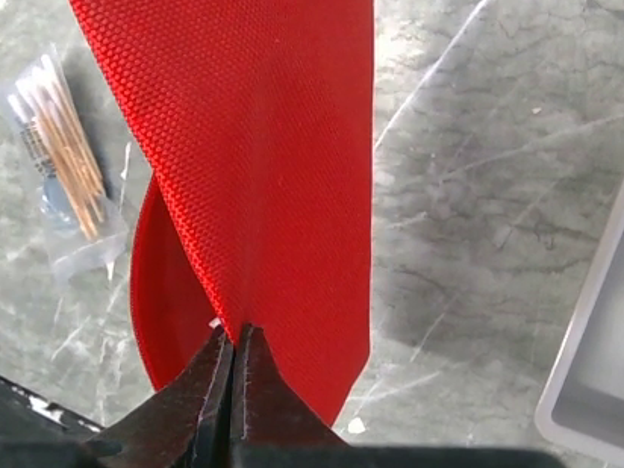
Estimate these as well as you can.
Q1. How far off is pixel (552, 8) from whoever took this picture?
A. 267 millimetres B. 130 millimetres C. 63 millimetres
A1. A. 267 millimetres

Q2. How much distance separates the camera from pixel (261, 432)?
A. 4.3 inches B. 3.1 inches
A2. B. 3.1 inches

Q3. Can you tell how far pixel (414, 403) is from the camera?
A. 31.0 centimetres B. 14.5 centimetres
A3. A. 31.0 centimetres

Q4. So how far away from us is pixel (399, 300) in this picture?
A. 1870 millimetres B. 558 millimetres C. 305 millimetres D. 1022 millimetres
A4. C. 305 millimetres

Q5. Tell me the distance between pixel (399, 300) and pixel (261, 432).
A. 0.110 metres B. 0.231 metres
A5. B. 0.231 metres

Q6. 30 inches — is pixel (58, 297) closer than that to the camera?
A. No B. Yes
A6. B. Yes

